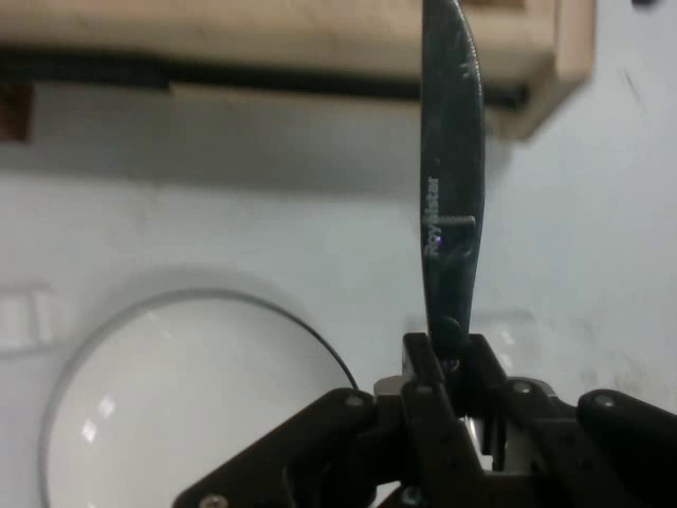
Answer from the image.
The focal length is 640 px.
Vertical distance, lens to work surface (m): 0.390
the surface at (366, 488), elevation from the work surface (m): 0.253
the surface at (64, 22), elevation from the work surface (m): 0.121
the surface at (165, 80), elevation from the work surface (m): 0.079
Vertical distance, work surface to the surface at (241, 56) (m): 0.100
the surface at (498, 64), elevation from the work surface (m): 0.109
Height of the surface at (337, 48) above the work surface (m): 0.118
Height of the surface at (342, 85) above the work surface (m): 0.080
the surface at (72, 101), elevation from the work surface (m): 0.000
